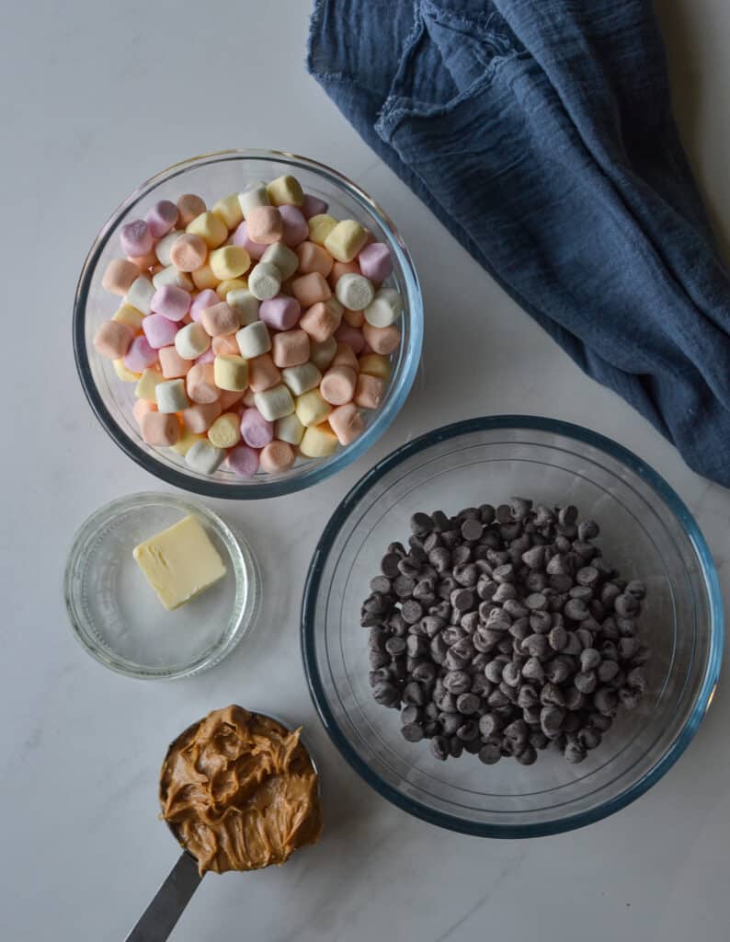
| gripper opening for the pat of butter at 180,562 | 1.4 inches |
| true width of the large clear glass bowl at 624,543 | 8.0 inches |
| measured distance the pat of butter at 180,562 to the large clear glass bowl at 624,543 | 8.6 inches |
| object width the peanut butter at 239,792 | 2.9 inches |
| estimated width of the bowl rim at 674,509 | 7.7 inches |
